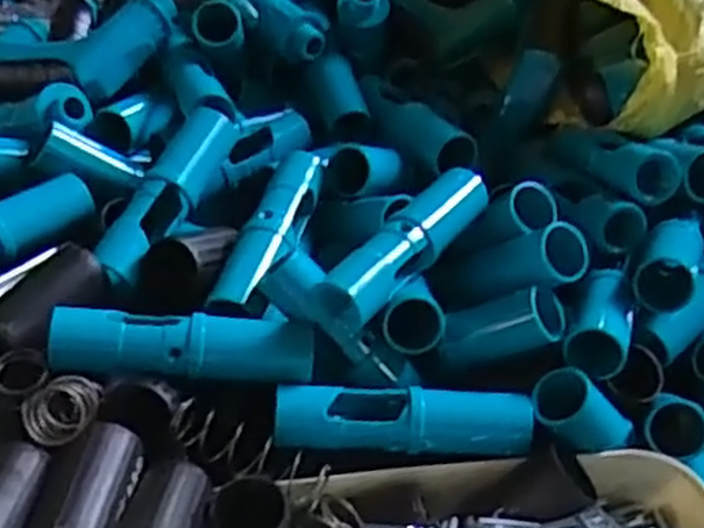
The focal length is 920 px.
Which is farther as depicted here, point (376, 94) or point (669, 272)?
point (376, 94)

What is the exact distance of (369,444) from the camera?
41.8 centimetres

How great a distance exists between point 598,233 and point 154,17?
12.28 inches

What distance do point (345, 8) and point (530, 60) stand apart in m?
0.12

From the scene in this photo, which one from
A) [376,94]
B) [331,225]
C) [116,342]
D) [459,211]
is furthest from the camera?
[376,94]

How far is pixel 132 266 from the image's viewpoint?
470 millimetres

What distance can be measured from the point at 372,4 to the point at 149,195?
0.21 meters

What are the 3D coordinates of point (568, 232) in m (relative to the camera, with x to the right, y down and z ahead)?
(0.107, -0.016, 0.450)

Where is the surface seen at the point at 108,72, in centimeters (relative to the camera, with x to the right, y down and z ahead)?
(-15.0, -11.7, 57.9)

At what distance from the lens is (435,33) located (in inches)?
25.28

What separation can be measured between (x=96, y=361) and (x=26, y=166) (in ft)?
0.55

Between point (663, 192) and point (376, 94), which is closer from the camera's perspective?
point (663, 192)

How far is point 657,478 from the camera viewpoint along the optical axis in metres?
0.44

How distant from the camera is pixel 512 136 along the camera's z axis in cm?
59.9

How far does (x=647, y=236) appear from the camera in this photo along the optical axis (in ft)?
1.59

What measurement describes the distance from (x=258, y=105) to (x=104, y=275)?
198mm

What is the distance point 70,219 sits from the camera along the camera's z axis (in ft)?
1.68

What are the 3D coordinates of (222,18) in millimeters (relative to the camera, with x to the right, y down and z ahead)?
(-80, -152, 584)

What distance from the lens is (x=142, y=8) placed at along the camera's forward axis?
59.5 cm

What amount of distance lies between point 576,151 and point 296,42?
19.1 centimetres

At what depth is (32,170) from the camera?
53.2cm

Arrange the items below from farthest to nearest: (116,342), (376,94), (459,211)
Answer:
1. (376,94)
2. (459,211)
3. (116,342)

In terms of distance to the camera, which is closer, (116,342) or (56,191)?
(116,342)
